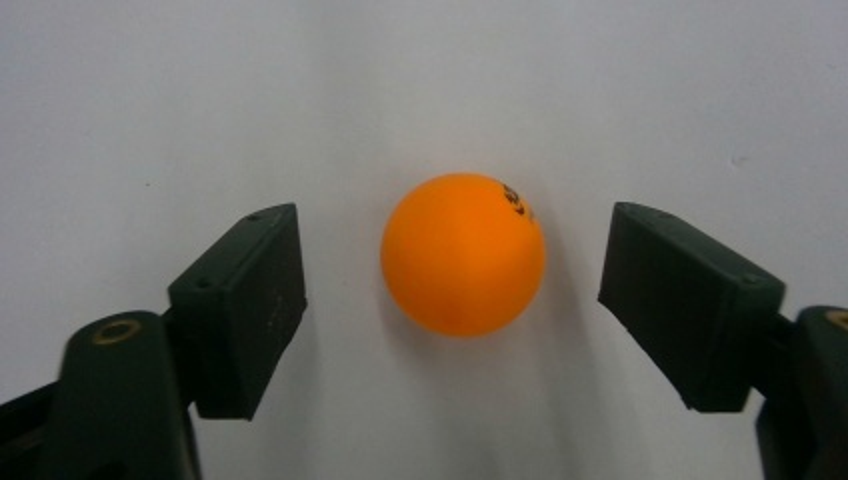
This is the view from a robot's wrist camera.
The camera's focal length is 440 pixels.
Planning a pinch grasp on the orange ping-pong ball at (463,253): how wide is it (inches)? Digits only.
1.5
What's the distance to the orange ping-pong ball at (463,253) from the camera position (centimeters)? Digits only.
9.2
